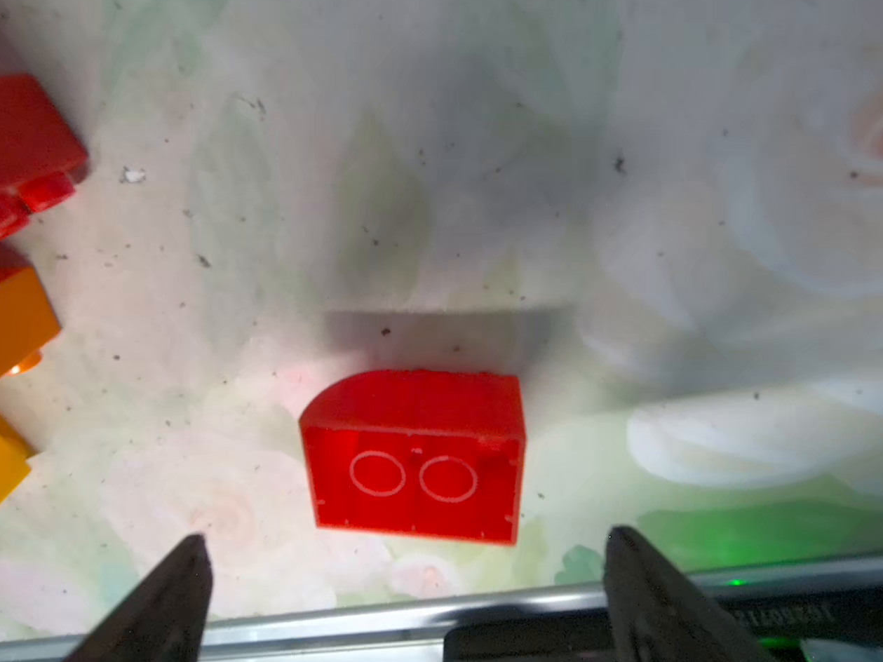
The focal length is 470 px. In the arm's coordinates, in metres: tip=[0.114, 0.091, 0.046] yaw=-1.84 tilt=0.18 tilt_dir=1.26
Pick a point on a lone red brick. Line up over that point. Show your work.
Lone red brick: pixel (415, 456)
Going straight down, the gripper lands at: (408, 491)
Offset right in the picture ≈ 0.002 m
Offset up in the picture ≈ 0.009 m
Picture right, in the arm's axes = (cos(yaw), sin(yaw)) = (cos(-1.84), sin(-1.84)) = (-0.266, -0.964)
Picture up, in the arm's axes = (-sin(yaw), cos(yaw)) = (0.964, -0.266)
Move = offset right × picture right + offset up × picture up = 0.002 × (-0.266, -0.964) + 0.009 × (0.964, -0.266) = (0.008, -0.004) m
Goal = tip + move = (0.114, 0.091) + (0.008, -0.004) = (0.122, 0.087) m
Length of the move = √(0.008² + (-0.004)²) = 0.009 m
Lined up already (within 0.02 m)? 0.009 < 0.02, so yes
